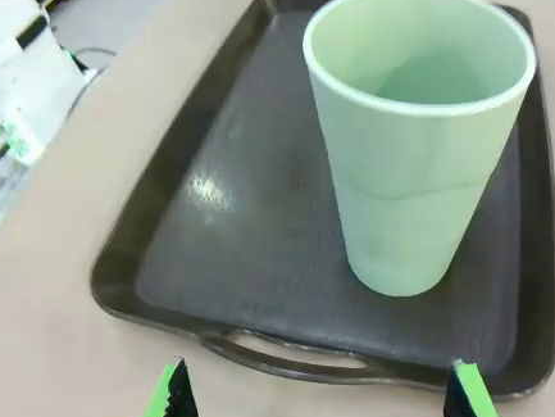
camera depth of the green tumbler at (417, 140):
6 inches
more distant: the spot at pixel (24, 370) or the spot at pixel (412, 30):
The spot at pixel (24, 370)
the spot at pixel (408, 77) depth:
9 inches
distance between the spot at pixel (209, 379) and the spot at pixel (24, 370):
6 inches
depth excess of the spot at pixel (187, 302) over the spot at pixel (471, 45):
4 inches
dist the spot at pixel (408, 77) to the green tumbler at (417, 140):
3 inches
